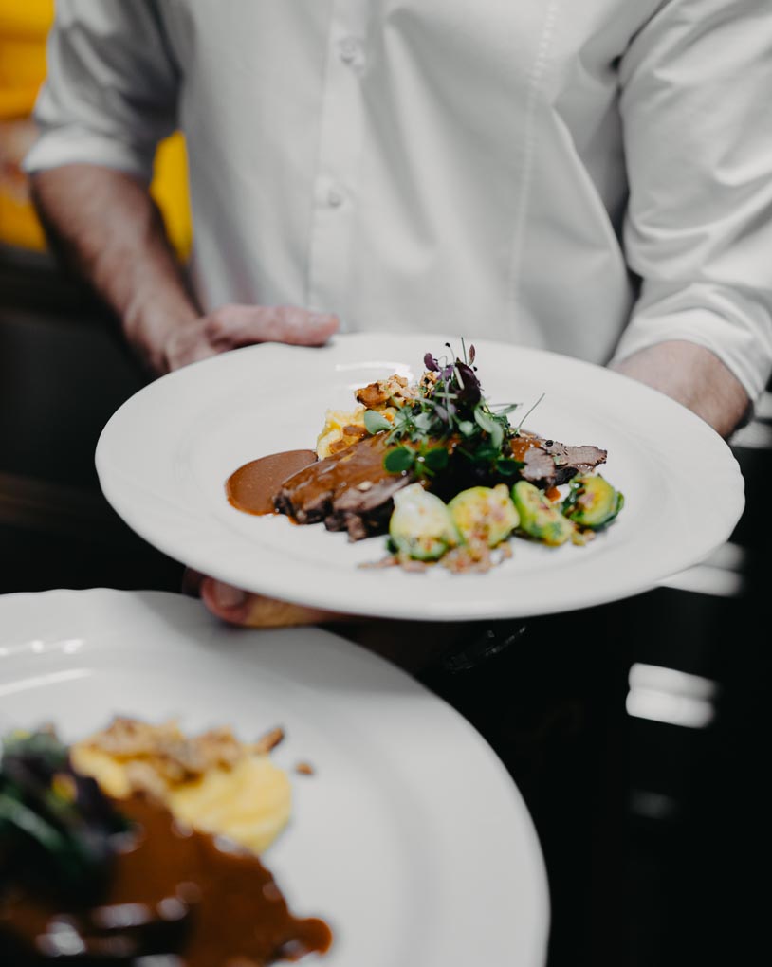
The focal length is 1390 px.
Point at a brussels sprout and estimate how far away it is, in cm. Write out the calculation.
Position in the image: (421, 524)
Edges: (403, 487), (437, 557)
Apparent size = sqrt((437 - 403)**2 + (557 - 487)**2) = 78 px
Actual size ~ 3.4 cm
Depth = focal length * actual size / apparent size = 1390 * 3.4 / 78 = 60.6 cm
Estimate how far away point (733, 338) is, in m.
0.796
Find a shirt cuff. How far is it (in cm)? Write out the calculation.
Position in the image: (87, 153)
Edges: (31, 147), (153, 159)
Apparent size = sqrt((153 - 31)**2 + (159 - 147)**2) = 123 px
Actual size ~ 8.6 cm
Depth = focal length * actual size / apparent size = 1390 * 8.6 / 123 = 97.2 cm
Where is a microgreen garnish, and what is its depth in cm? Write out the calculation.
Position in the image: (448, 421)
Edges: (367, 427), (531, 411)
Apparent size = sqrt((531 - 367)**2 + (427 - 411)**2) = 165 px
Actual size ~ 7.9 cm
Depth = focal length * actual size / apparent size = 1390 * 7.9 / 165 = 66.6 cm
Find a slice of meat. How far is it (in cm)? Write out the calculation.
Position in the image: (344, 490)
Edges: (277, 510), (408, 474)
Apparent size = sqrt((408 - 277)**2 + (510 - 474)**2) = 136 px
Actual size ~ 6.2 cm
Depth = focal length * actual size / apparent size = 1390 * 6.2 / 136 = 63.4 cm
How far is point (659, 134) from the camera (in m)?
0.786
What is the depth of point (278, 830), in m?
0.511
